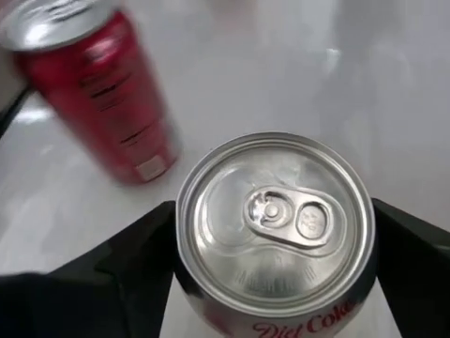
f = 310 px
> With only the camera's flash lighting them and equally reflective surfaces, which should I tell someone will look brighter, the silver-topped can at (277, 230) or the red can at (68, 38)?
the silver-topped can
> Which side of the silver-topped can at (277, 230), right or left in the camera view, faces away from the red can at (68, 38)?
right
> If one sentence says the red can at (68, 38) is not left of centre and another says the red can at (68, 38) is not right of centre, which sentence is wrong, the first or the second?
the first
> Suppose you tipped the photo onto its side so its top edge faced right. Which of the red can at (68, 38) or the silver-topped can at (277, 230) would sit nearer the left edge?
the silver-topped can
